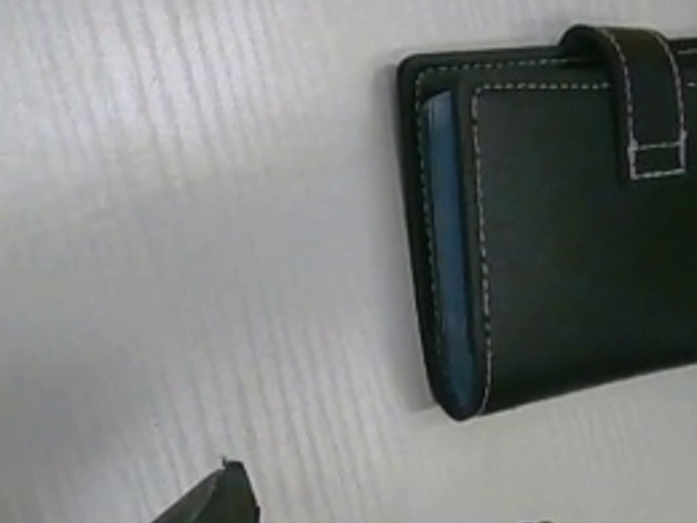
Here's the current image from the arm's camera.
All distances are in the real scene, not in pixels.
The straight-line distance between the spot at 38,317 and the spot at 473,151 is 0.09 meters.
Relative to the camera, the spot at 143,435 sits at a depth of 0.20 meters.
The range from the camera to the spot at 537,350 is 0.23 meters.
The spot at 293,231 appears at a camera distance of 0.22 meters.
The camera is separated from the spot at 323,199 by 0.22 meters.
The estimated distance from the spot at 537,350 to the spot at 156,406 is 0.08 meters.
